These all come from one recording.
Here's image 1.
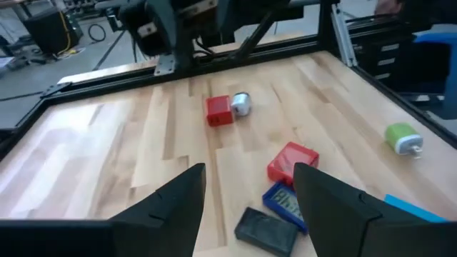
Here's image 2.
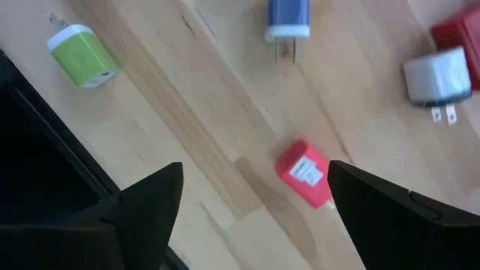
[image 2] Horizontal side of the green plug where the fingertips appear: right
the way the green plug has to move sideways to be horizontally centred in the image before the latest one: left.
